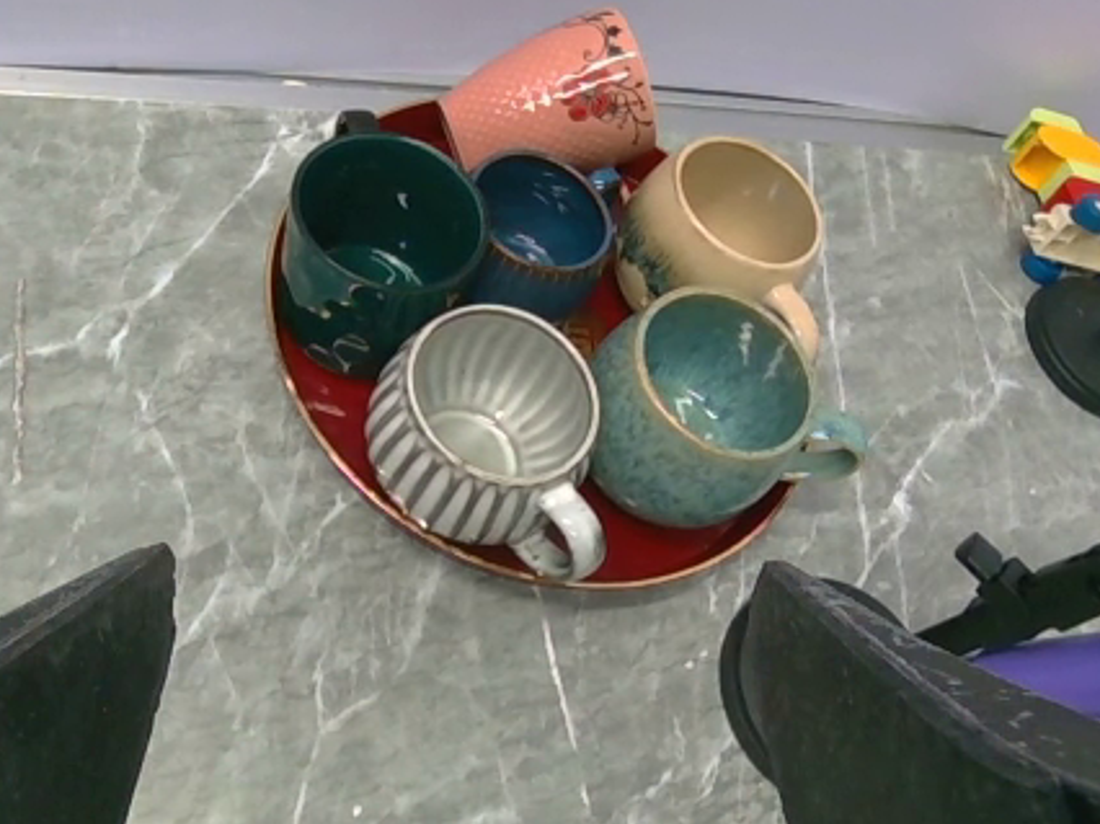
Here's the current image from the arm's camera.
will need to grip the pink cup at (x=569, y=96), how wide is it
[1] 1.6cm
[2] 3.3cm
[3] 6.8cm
3
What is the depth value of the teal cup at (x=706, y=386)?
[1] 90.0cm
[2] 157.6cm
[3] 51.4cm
3
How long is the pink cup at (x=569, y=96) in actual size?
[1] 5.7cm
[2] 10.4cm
2
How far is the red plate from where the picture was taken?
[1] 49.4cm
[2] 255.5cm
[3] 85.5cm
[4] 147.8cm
1
